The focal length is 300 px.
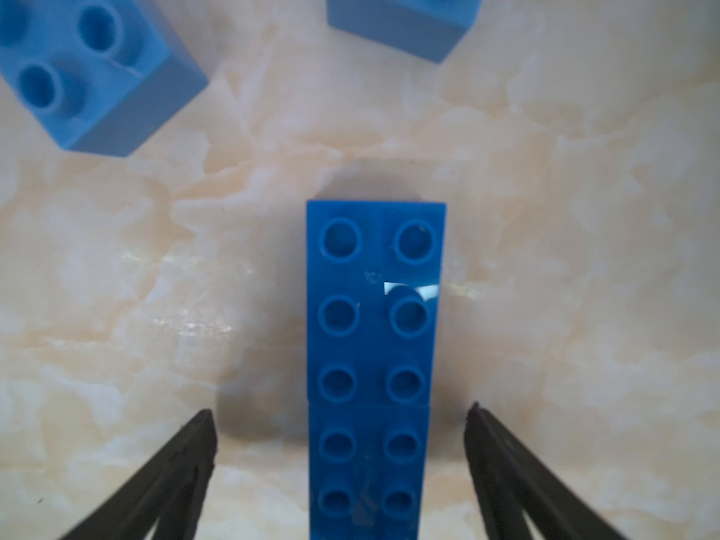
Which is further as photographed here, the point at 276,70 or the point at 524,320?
the point at 524,320

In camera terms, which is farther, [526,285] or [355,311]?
[526,285]

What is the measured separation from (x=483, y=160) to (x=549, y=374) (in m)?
0.069

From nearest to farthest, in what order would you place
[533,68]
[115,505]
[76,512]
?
[115,505], [533,68], [76,512]

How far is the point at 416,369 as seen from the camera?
75mm

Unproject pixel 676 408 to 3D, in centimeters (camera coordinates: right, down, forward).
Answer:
(10.7, 4.4, 11.0)

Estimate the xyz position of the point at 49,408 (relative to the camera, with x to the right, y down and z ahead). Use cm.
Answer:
(-10.3, 4.3, 9.5)

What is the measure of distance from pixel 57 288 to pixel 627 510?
0.679 ft

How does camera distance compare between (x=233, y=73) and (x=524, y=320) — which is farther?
(x=524, y=320)

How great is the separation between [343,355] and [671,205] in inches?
4.09

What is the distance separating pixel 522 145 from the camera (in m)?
0.086

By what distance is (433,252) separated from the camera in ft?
0.226

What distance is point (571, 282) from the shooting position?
97 mm

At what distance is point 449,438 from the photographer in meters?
0.107

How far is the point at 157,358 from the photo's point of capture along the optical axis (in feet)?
0.307

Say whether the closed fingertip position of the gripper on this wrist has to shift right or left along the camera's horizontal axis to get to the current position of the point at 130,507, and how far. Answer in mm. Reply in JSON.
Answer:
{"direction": "left", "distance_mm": 41}

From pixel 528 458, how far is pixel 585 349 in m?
0.046

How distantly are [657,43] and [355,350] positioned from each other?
0.109m

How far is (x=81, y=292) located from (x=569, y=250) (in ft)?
0.486

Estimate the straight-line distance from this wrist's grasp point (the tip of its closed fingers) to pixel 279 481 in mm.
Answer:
34

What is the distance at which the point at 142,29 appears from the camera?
57 mm

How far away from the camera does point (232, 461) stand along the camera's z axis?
104mm

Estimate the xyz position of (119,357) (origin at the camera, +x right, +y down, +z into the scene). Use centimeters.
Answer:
(-7.7, 2.6, 9.3)

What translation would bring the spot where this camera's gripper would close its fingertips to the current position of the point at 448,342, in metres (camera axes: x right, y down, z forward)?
(0.033, -0.027, 0.002)

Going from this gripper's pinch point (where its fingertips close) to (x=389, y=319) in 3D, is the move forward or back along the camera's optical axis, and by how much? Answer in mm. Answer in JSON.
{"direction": "back", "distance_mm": 26}

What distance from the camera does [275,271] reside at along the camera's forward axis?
90mm

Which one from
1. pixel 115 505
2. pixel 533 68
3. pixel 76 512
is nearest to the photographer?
pixel 115 505
